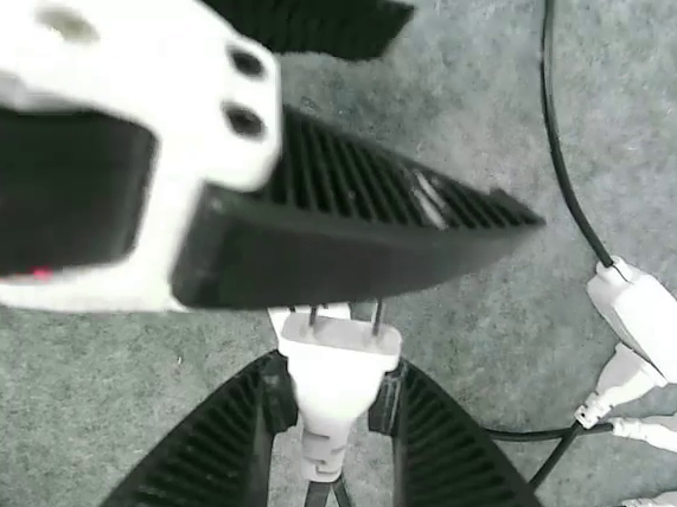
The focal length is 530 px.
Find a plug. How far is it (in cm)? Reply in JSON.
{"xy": [643, 313], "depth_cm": 21.0}
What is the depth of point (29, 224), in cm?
6.2
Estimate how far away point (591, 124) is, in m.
0.214
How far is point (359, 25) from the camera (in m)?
0.116
